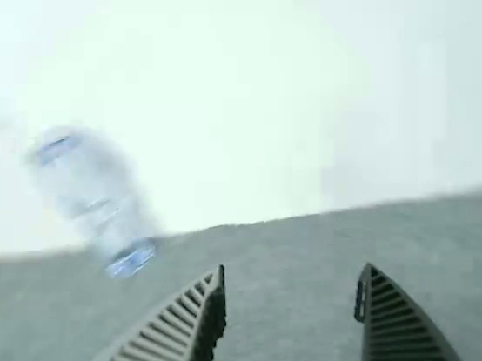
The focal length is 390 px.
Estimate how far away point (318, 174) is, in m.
0.55
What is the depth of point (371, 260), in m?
0.51
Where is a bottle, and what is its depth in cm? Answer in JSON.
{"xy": [90, 196], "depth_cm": 50.6}
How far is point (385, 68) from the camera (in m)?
0.46
